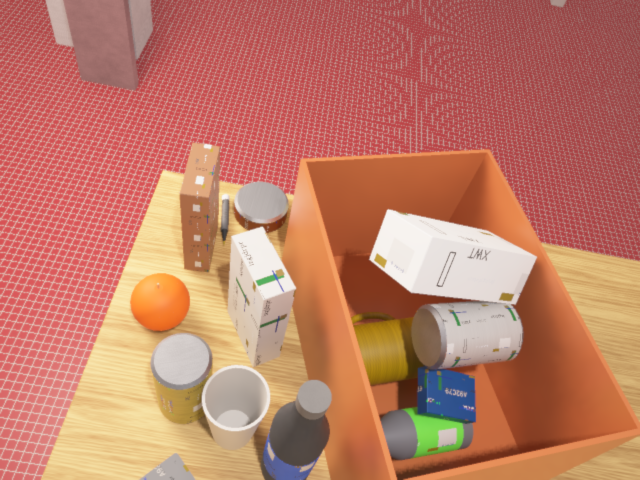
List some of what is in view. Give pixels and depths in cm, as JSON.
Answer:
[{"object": "box", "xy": [259, 295], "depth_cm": 59.6}, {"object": "cup", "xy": [235, 405], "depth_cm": 67.9}]

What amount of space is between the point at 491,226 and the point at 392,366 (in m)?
0.230

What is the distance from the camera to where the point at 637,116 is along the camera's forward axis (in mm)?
2650

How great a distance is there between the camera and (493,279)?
61.9 centimetres

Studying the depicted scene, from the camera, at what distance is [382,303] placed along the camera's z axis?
2.684ft

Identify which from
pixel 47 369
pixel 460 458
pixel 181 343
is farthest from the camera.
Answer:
pixel 47 369

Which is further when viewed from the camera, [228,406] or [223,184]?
[223,184]

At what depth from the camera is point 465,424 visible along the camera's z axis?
65.7 cm

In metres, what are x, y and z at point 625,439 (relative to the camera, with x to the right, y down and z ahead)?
(0.296, 0.193, 0.529)

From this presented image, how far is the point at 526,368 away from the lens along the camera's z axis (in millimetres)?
687

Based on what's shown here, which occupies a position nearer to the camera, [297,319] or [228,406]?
[228,406]

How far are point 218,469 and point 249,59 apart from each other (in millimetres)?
2083

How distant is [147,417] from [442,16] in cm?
277.9

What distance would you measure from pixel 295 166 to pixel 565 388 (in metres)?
1.575

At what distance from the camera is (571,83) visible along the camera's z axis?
2.727 m

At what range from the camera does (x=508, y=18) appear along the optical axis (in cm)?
300.7

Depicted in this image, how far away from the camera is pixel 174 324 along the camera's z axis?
0.712 m

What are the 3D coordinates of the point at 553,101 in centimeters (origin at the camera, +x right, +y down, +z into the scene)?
(111.5, -66.1, 261.0)
